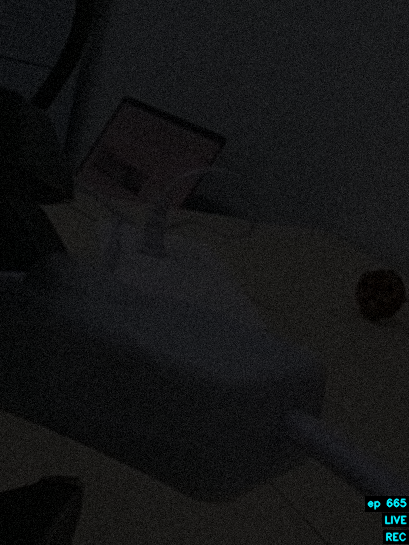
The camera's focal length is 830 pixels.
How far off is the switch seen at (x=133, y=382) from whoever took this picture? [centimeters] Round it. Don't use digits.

Eight centimetres.

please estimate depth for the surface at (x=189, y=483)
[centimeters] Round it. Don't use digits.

Eight centimetres.

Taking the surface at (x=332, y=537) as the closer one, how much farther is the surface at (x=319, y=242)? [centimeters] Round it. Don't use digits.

Fifty-four centimetres.

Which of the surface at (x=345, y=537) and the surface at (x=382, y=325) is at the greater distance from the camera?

The surface at (x=382, y=325).

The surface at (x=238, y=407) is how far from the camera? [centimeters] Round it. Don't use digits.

Eight centimetres.

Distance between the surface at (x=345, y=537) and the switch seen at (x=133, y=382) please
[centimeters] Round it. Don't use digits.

Twenty-four centimetres.

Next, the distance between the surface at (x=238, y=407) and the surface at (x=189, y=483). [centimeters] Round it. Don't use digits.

One centimetre.

